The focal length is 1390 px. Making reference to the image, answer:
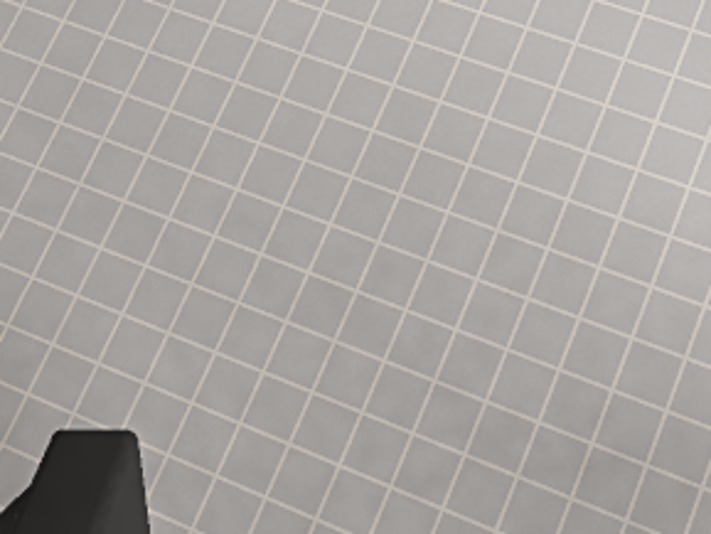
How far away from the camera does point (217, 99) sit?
0.241m

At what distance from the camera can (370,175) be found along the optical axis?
0.759ft

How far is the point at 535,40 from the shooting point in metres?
0.232

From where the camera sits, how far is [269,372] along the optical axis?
226 mm

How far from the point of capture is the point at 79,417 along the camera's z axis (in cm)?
23.0
